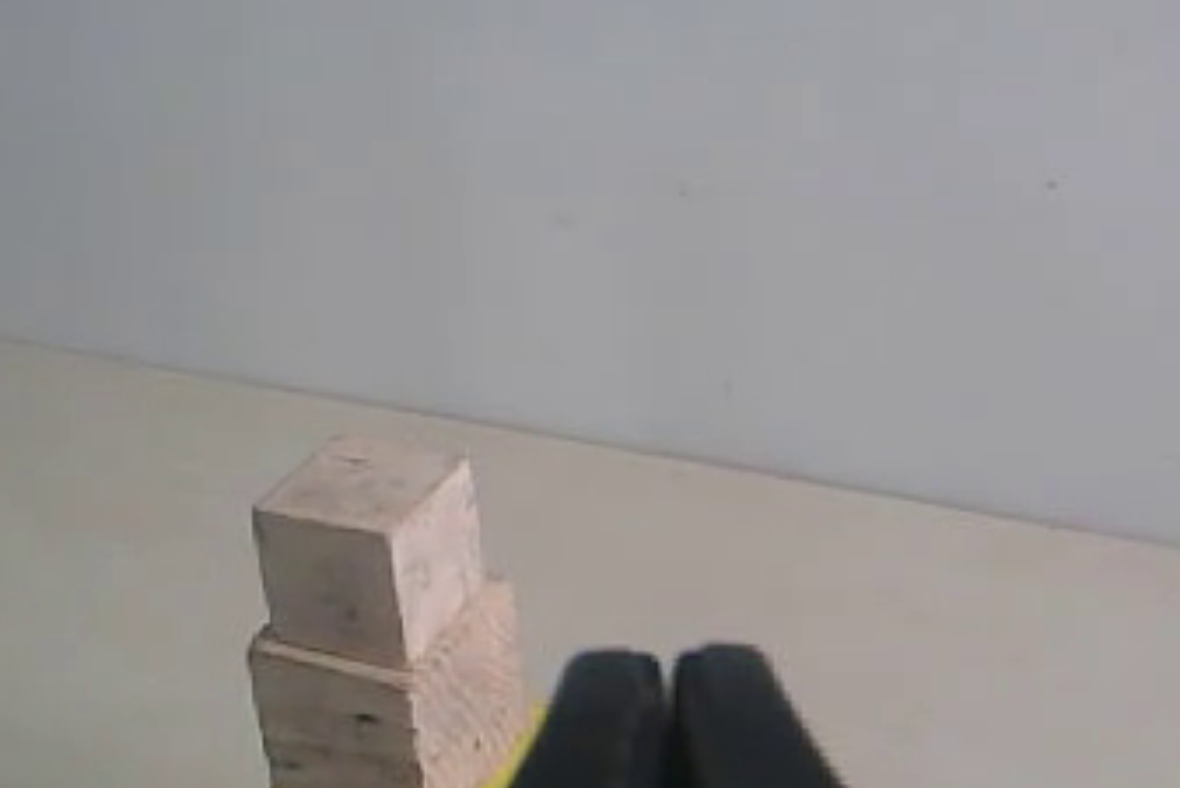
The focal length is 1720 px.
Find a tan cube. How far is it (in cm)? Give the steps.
Location: (365, 537)
Endpoints: (356, 440), (382, 663)
Span in the image = √((382 - 356)² + (663 - 440)²) = 225 px
Real span ≈ 5.6 cm
Depth = focal length · real span / span in the image = 1720 · 5.6 / 225 = 42.8 cm
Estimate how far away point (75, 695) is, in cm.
73.6
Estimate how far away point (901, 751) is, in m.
0.65
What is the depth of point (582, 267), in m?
0.84
